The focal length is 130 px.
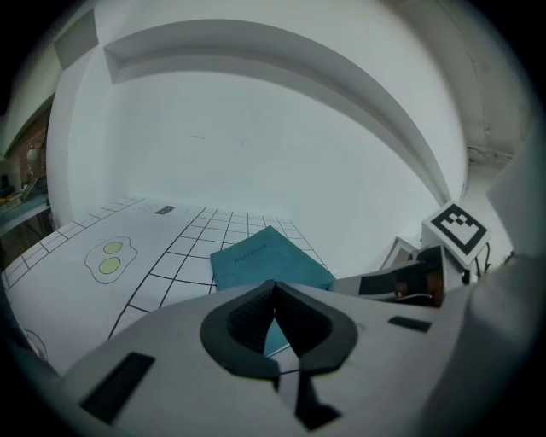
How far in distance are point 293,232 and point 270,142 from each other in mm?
371

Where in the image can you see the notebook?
(268, 261)

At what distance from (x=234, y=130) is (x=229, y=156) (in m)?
0.10

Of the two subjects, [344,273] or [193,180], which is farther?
[344,273]

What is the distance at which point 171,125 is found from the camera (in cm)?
36.2

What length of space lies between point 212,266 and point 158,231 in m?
0.20

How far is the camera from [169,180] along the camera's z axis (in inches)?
17.27

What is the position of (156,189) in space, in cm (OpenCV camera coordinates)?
(-50.2, -12.2, 43.7)

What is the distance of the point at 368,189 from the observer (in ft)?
2.13

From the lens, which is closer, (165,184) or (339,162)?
(165,184)

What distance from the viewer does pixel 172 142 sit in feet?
1.27

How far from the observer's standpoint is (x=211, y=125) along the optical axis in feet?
1.32

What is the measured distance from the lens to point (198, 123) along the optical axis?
0.39 meters

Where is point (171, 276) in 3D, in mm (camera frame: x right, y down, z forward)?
(-177, 102, 177)

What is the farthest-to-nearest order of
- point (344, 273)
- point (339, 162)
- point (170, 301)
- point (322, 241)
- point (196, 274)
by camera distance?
point (344, 273), point (322, 241), point (339, 162), point (196, 274), point (170, 301)

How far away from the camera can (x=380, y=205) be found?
0.72 meters

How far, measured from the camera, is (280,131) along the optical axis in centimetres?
46.3

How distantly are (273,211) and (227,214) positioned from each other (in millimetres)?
205
